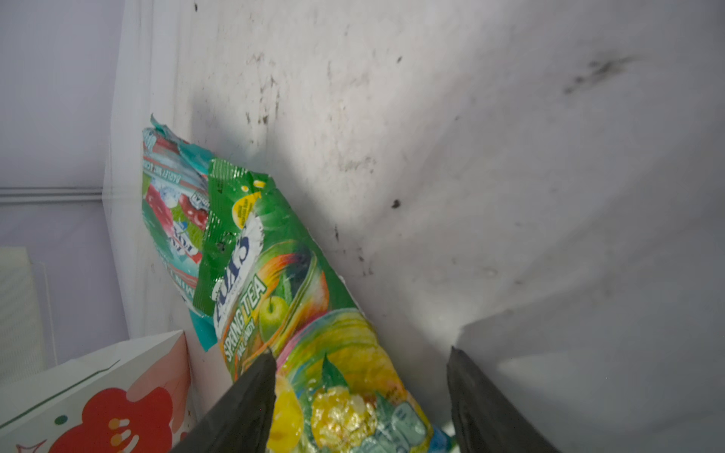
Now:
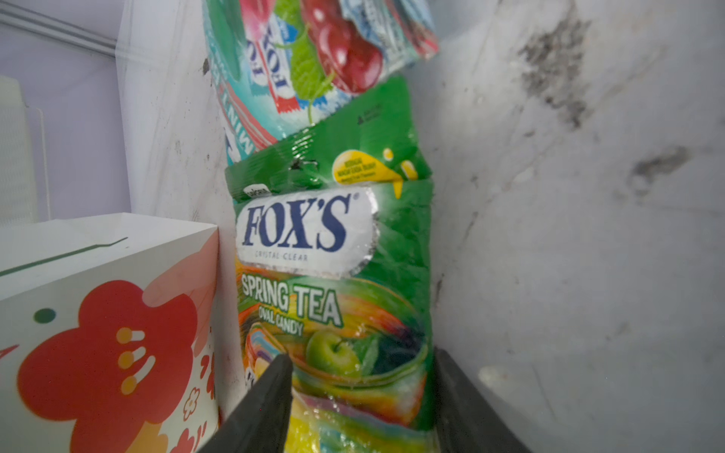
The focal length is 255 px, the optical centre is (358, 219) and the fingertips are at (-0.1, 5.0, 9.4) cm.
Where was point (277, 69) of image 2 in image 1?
[185, 243]
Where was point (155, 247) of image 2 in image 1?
[134, 358]
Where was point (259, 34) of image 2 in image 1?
[172, 232]
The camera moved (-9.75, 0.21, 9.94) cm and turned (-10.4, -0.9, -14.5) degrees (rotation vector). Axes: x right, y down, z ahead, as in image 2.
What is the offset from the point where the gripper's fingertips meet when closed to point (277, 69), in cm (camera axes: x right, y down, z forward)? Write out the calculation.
Match in image 1: (185, 243)
Lens distortion: small
Corrected for the turn = (185, 243) rotated by (10.4, 0.9, 14.5) degrees = (194, 153)
Parallax in y = 153 − 69 = 84 px
Pixels from centre = 153 − 219 = -66 px
Depth = (focal length × move down − pixels from centre × move ahead) / parallax = (255 × 0.21 − (-66) × 9.94) / 84 = (53.55 − (-656.04)) / 84 = 709.59 / 84 = 8.4 cm
Right of the camera ≈ -2.7 cm
Down from the camera ≈ -4.6 cm
From the fingertips = (right, down, depth) − fingertips = (-2.7, -4.6, 8.4) − (-0.1, 5.0, 9.4) = (-2.6, -9.6, -1.0) cm
Would closing now pinch that exact spot? no
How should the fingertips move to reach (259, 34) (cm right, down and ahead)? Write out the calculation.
Match in image 1: (172, 232)
Lens distortion: small, but non-square pixels can throw off triangulation
Estimated depth ≈ 9.2 cm
Right of the camera ≈ -3.6 cm
Down from the camera ≈ -6.3 cm
From the fingertips = (right, down, depth) − fingertips = (-3.6, -6.3, 9.2) − (-0.1, 5.0, 9.4) = (-3.5, -11.3, -0.2) cm
Would closing now pinch that exact spot? no
